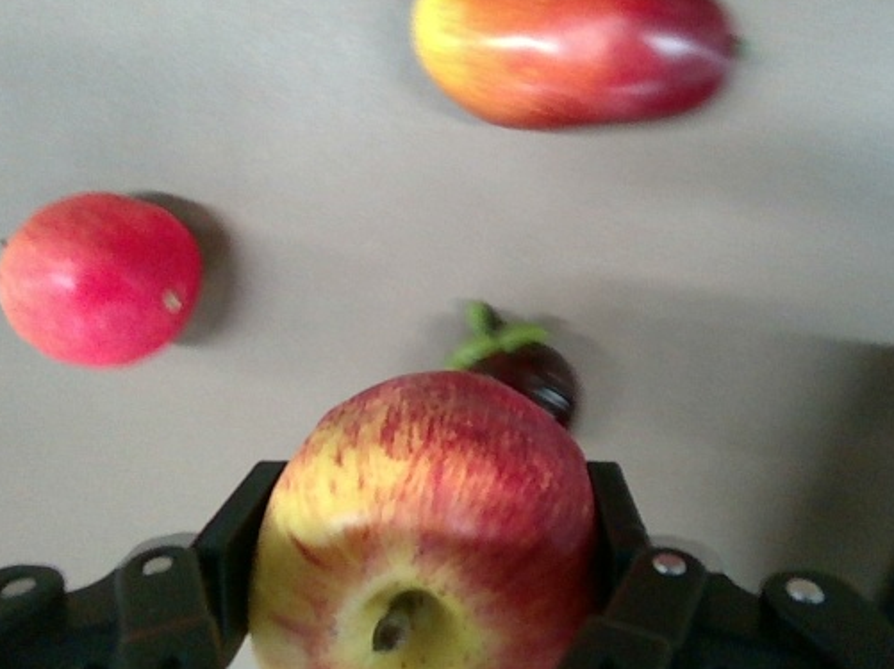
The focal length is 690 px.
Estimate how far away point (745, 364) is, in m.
0.316
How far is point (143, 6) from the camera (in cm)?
31.2
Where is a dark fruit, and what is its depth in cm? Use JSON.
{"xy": [516, 361], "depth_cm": 28.6}
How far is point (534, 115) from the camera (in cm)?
26.0
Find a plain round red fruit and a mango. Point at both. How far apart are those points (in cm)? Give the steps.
Plain round red fruit: pixel (99, 275), depth ~ 27.4 cm
Mango: pixel (575, 40), depth ~ 24.1 cm
Difference in the image plane ~ 20.3 cm
Depth difference = 27.4 - 24.1 = 3.3 cm
Total distance = sqrt(difference in the image plane**2 + depth difference**2) = sqrt(20.3**2 + 3.3**2) = 20.6 cm
